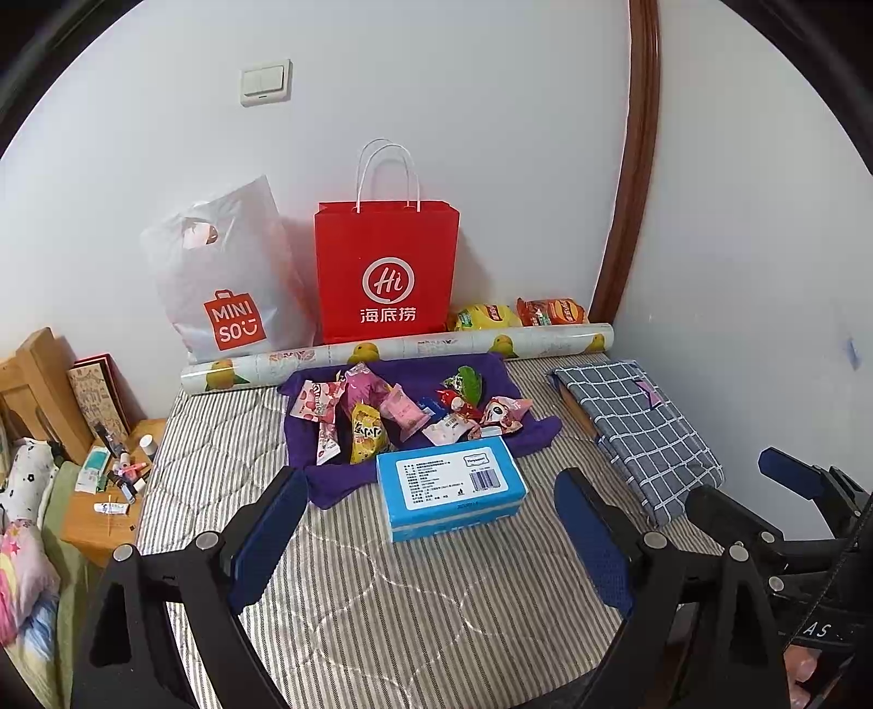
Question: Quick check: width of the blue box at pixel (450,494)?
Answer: 3.8 inches

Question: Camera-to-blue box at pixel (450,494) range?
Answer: 13.3 inches

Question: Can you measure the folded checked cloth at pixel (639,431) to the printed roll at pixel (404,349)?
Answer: 16.5 inches

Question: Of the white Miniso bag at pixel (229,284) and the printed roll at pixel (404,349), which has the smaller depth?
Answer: the white Miniso bag

